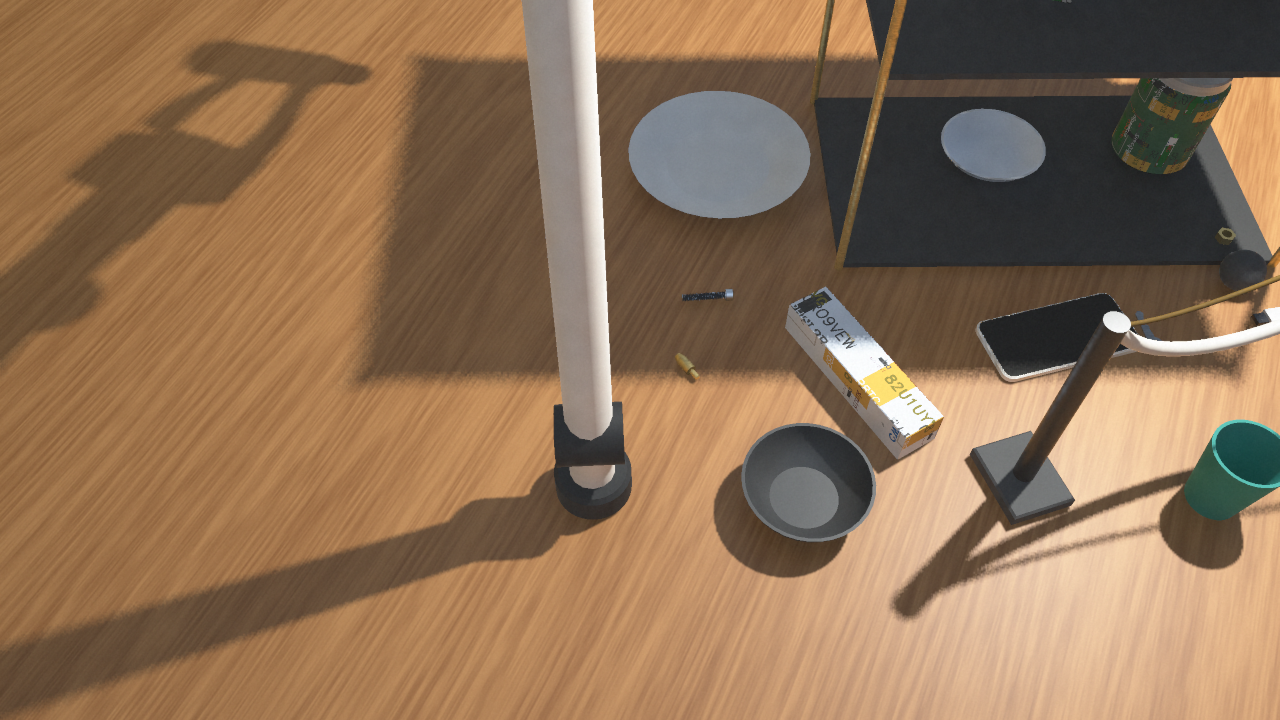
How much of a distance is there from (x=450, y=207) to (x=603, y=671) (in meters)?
0.55

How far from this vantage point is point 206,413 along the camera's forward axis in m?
0.99

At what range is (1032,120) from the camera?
1212 millimetres

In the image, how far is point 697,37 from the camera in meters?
1.31

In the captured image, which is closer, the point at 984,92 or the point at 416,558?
the point at 416,558

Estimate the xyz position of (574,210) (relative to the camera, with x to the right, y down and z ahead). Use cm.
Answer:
(-4.2, -9.7, 66.8)

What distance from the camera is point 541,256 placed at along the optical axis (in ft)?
3.62

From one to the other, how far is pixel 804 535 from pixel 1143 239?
1.731 feet

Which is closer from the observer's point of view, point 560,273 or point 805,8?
point 560,273

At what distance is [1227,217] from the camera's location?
1.12m

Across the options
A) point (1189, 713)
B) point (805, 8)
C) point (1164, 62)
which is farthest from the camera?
point (805, 8)

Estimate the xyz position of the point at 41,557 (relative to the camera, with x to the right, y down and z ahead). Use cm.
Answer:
(-52.6, 17.4, 90.5)

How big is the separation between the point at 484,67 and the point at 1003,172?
63.3cm

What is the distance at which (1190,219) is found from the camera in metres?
1.12

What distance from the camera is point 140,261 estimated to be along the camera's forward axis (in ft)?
3.61

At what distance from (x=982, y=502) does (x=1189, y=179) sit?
0.50m

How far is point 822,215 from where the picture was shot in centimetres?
113.5
